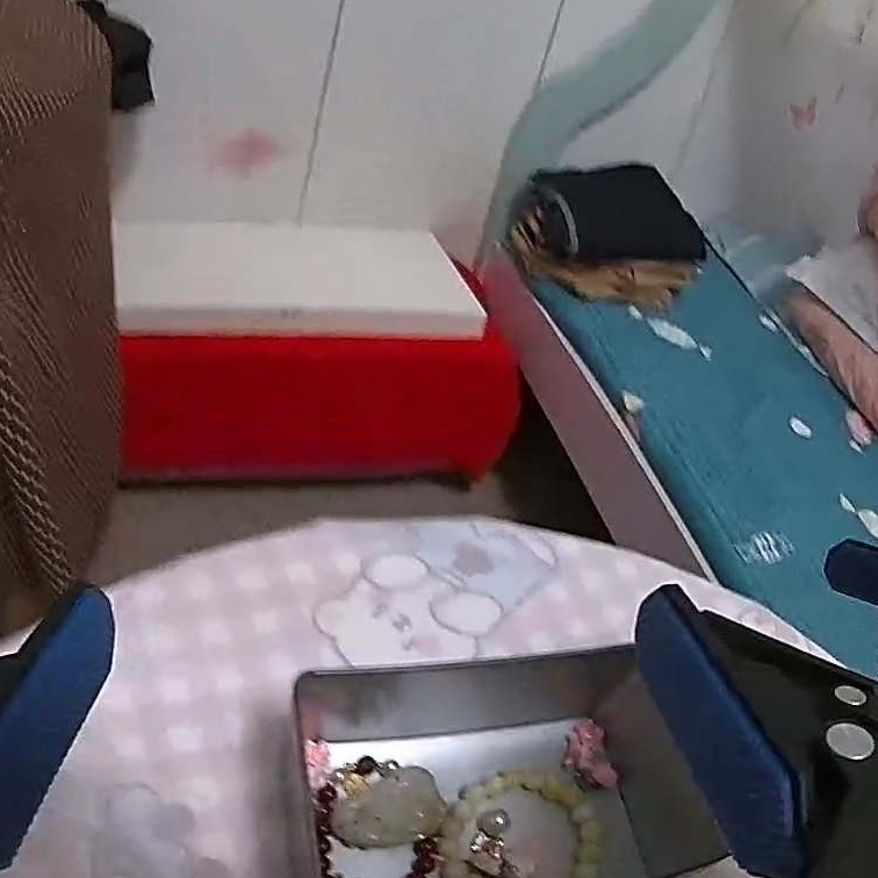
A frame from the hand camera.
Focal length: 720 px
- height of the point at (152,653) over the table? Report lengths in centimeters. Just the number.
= 0.0
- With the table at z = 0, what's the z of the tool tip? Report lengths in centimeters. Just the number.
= 16.9
